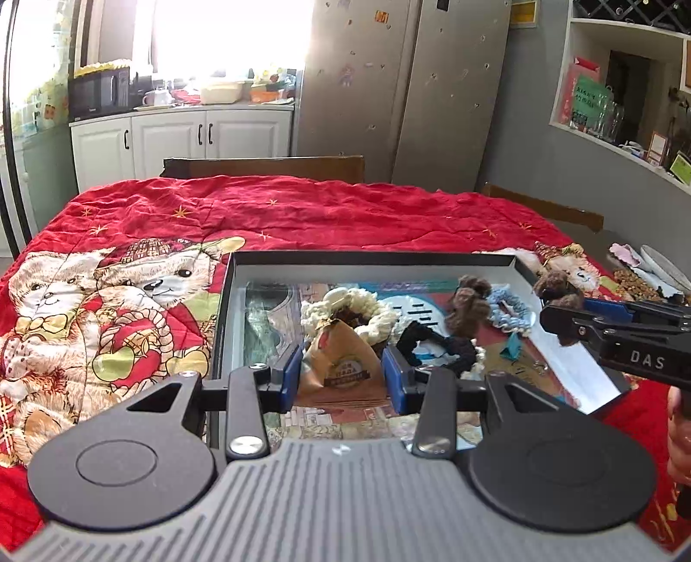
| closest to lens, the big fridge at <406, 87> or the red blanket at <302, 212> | The red blanket |
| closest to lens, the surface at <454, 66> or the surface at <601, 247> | The surface at <601, 247> |
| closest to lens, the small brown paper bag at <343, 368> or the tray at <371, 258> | The small brown paper bag |
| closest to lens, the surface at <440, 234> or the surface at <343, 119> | The surface at <440, 234> |
